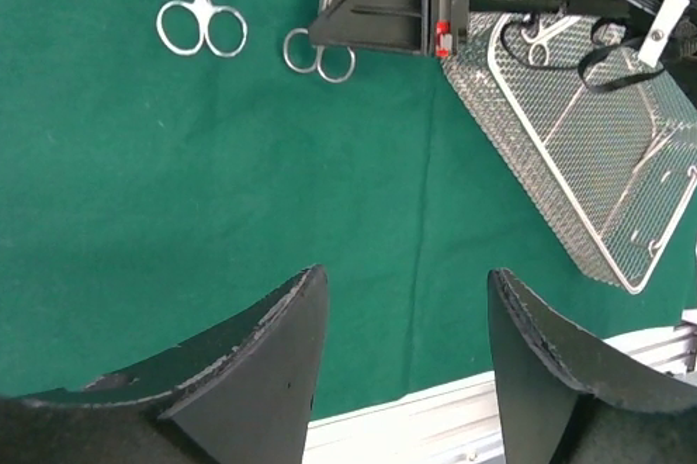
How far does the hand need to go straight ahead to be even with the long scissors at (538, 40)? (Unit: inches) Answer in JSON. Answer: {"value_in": 15.1}
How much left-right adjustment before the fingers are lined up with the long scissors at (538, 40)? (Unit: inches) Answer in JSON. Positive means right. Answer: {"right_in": 4.1}
